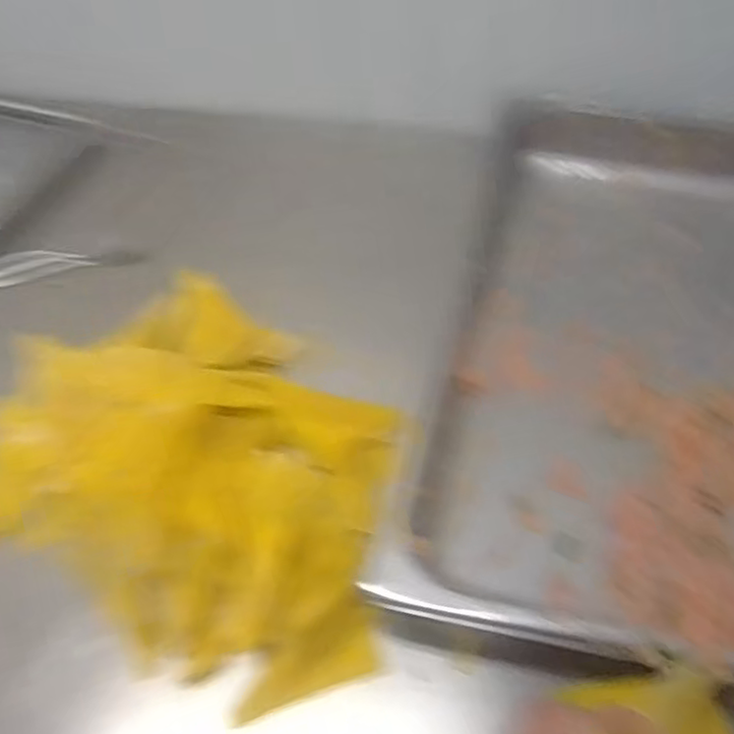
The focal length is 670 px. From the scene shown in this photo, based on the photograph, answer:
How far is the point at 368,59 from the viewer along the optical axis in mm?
792

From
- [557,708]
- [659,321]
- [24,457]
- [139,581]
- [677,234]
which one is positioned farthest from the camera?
[677,234]

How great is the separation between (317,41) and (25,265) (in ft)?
1.353

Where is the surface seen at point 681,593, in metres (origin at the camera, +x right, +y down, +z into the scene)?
(0.190, 0.137, 0.383)

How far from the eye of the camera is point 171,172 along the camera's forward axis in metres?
0.852

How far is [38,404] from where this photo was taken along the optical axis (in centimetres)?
49.8

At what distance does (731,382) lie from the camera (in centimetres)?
50.9

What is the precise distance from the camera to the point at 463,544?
442mm

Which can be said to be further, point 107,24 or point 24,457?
point 107,24

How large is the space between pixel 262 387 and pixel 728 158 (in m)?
0.494

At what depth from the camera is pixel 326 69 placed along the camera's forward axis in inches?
32.22

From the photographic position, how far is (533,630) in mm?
346

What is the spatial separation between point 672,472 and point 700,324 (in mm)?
169

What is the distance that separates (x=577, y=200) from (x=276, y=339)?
329 mm

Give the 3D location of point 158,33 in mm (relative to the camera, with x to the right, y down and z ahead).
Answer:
(-242, -392, 855)

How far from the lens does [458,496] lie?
0.462 metres

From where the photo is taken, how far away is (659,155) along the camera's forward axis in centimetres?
66.3

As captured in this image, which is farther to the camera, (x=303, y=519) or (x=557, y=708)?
(x=303, y=519)

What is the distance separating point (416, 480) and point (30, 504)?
0.240 metres

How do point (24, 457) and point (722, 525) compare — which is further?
point (24, 457)

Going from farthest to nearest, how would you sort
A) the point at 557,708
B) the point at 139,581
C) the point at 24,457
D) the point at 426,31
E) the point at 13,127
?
the point at 13,127 > the point at 426,31 > the point at 24,457 > the point at 139,581 > the point at 557,708

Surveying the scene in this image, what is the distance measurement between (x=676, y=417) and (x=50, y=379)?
465 millimetres

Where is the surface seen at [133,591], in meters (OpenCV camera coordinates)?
(-0.133, 0.131, 0.396)
